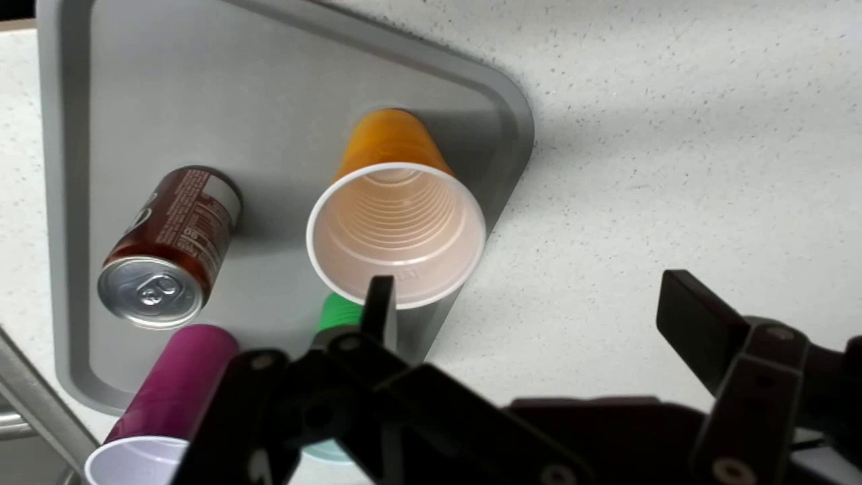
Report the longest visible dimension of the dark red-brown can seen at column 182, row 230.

roughly 11.2 cm

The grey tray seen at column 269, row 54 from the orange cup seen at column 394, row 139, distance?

roughly 10.6 cm

